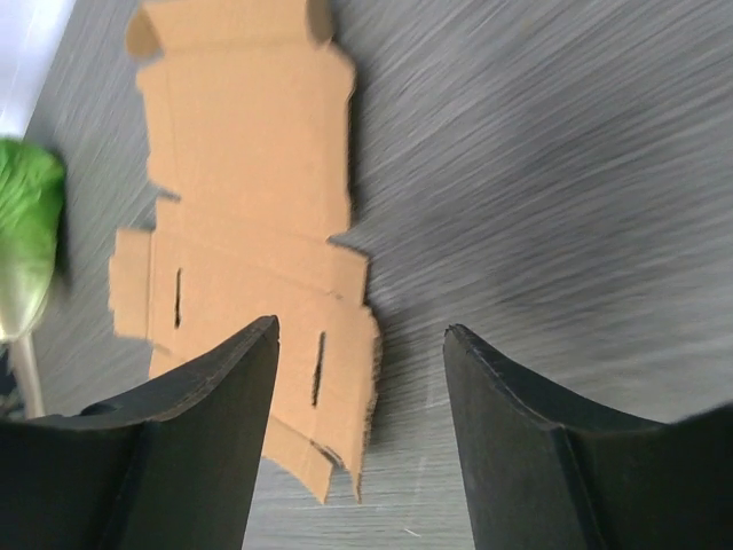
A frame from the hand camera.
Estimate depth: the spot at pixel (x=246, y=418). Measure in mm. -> 110mm
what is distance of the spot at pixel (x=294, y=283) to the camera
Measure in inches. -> 8.7in
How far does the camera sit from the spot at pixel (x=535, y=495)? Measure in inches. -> 2.7in
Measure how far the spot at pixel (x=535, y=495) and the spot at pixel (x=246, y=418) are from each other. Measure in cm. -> 6.9cm
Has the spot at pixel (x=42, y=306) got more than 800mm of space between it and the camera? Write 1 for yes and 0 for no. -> 0
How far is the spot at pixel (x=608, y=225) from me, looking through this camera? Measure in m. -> 0.134m
